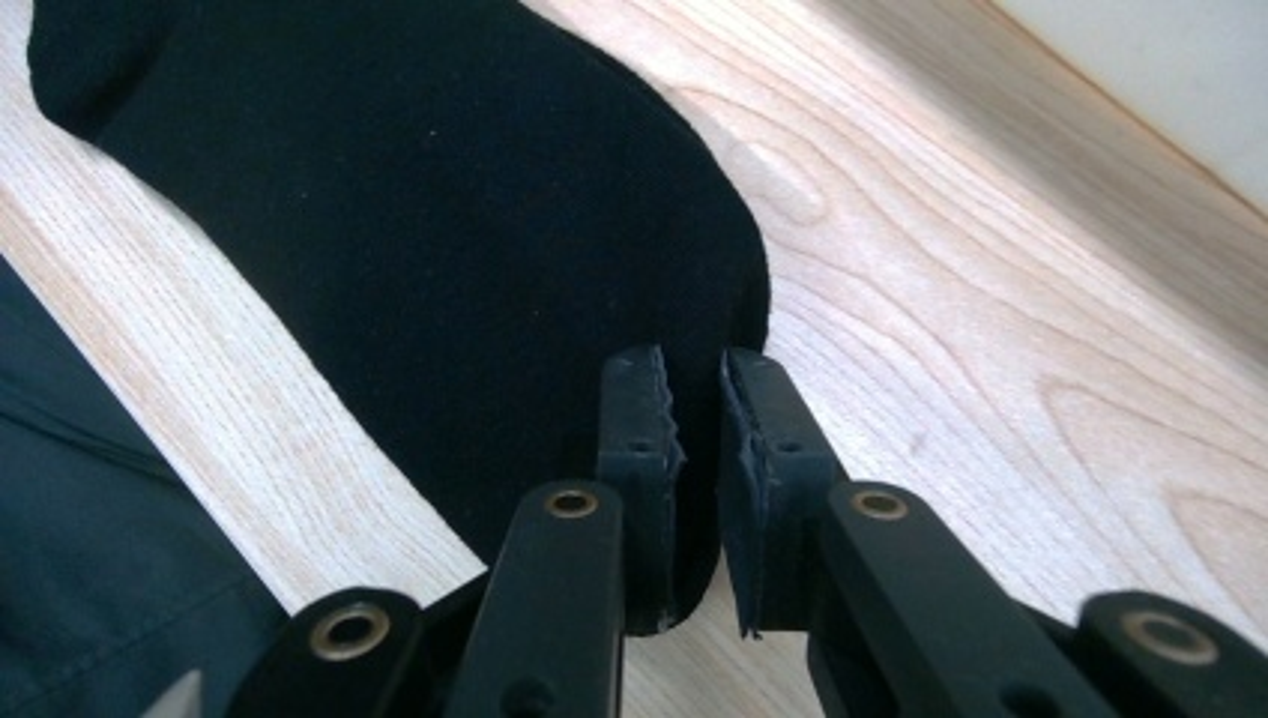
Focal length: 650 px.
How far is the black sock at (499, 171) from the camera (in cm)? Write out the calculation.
Real span ≈ 8.4 cm
Endpoints: (312, 356), (612, 60)
Span in the image = √((612 − 312)² + (356 − 60)²) = 421 px
Distance = focal length × real span / span in the image = 650 × 8.4 / 421 = 13.0 cm
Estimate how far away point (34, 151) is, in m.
0.155
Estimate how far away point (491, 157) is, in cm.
12.8
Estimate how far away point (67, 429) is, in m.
0.197
